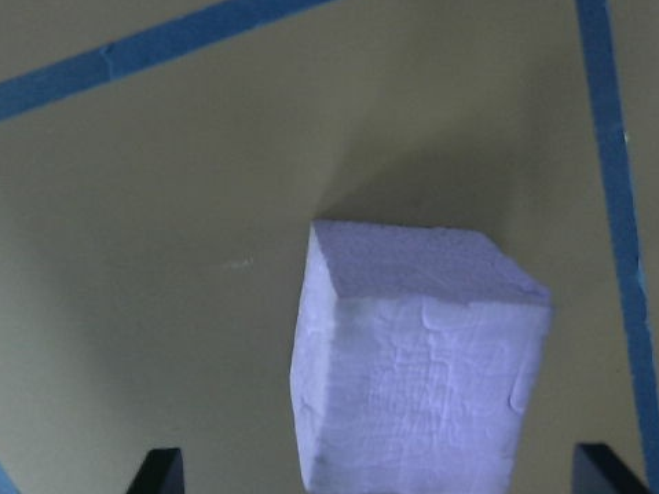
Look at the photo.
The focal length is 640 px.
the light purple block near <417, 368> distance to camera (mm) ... 162
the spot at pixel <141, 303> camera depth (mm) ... 211
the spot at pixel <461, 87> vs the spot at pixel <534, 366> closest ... spot at pixel <534, 366>
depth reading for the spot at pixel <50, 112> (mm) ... 184
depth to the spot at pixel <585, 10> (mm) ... 192
